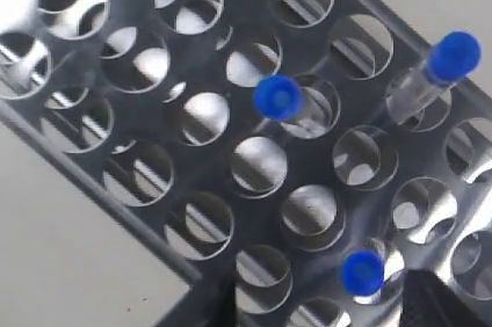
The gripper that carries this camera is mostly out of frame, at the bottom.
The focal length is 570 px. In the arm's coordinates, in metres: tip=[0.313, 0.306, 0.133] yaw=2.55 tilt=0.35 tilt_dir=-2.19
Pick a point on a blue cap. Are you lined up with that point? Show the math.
Blue cap: pixel (280, 96)
Going straight down, the gripper lands at: (316, 257)
Gap right in the image ≈ -0.011 m
Gap up in the image ≈ 0.049 m
Image right, in the arm's axes = (cos(yaw), sin(yaw)) = (cos(2.55), sin(2.55)) = (-0.830, 0.558)
Image up, in the arm's axes = (-sin(yaw), cos(yaw)) = (-0.558, -0.830)
Move = gap right × image right + gap up × image up = -0.011 × (-0.830, 0.558) + 0.049 × (-0.558, -0.830) = (-0.018, -0.047) m
Target = tip + move = (0.313, 0.306) + (-0.018, -0.047) = (0.295, 0.259) m
Distance to move = √((-0.018)² + (-0.047)²) = 0.050 m
Lined up (within 0.02 m)? 0.050 ≥ 0.02, so no
